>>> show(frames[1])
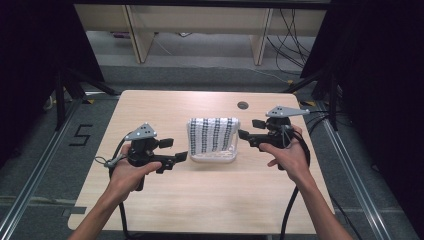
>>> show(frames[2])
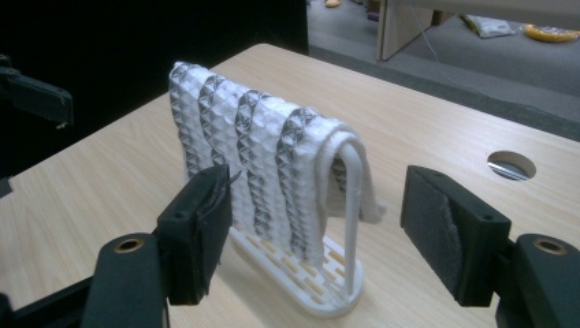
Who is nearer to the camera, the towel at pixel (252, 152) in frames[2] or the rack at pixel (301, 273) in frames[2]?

The towel sits closer.

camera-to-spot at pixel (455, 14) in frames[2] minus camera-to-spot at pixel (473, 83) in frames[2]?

The spot at pixel (455, 14) in frames[2] is 19.7 inches farther back.

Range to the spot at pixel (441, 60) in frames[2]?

The spot at pixel (441, 60) in frames[2] sits about 64.9 inches away.

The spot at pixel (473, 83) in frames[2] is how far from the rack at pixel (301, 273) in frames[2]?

The distance is about 62.2 inches.

